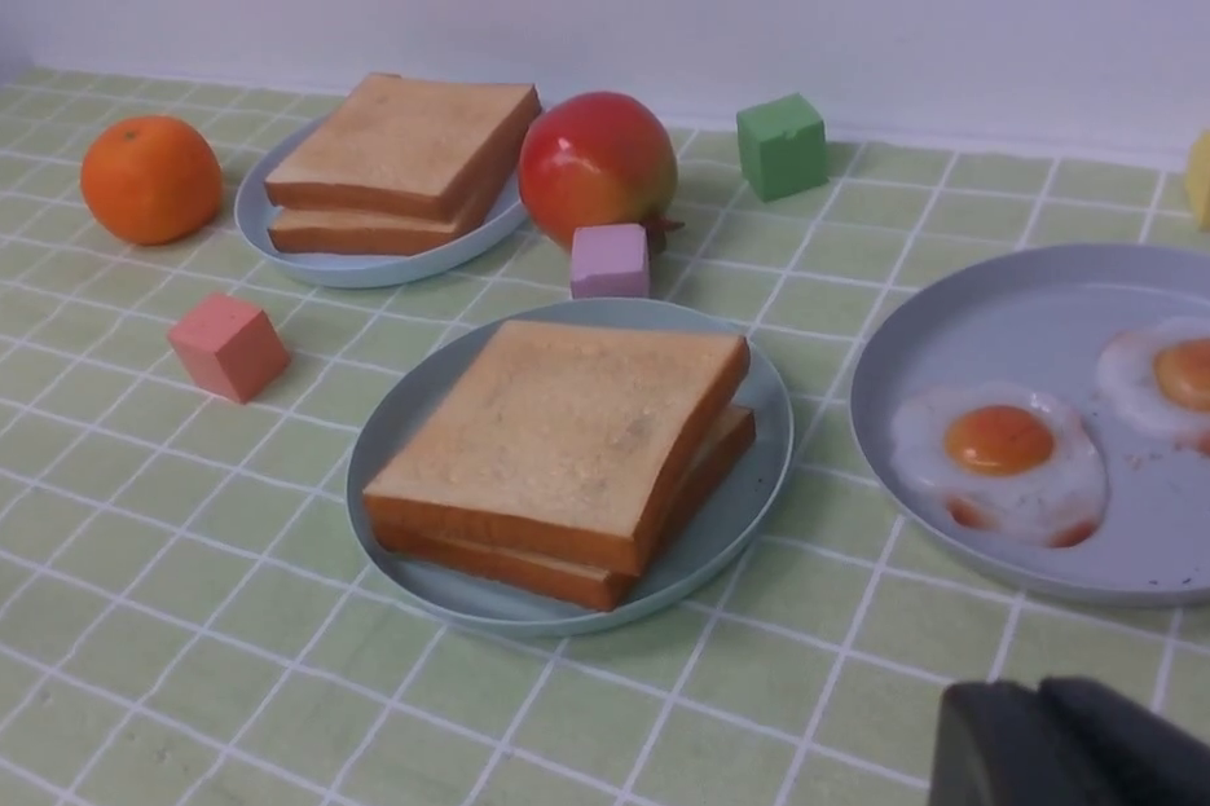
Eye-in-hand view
Which way the tan toast slice at pixel (539, 467) moves to reach the fried egg at pixel (993, 444), left or right in the image: right.
Sliding the tan toast slice at pixel (539, 467) over to the light-blue plate at pixel (487, 606) would move it in the image in this vertical direction: down.
In the image, the fried egg at pixel (993, 444) is, relative to the light-blue plate at pixel (487, 606), on the right.
Sliding the light-blue plate at pixel (487, 606) over to the fried egg at pixel (993, 444) would move it in the image in this vertical direction: up.
